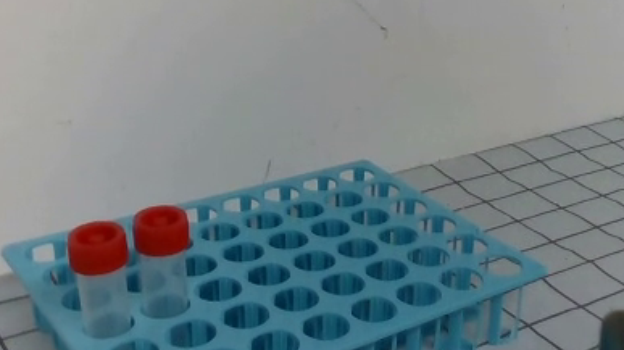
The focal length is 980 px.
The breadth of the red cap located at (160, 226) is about 3 centimetres.
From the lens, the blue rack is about 61 centimetres away.
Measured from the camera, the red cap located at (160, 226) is 54 centimetres away.
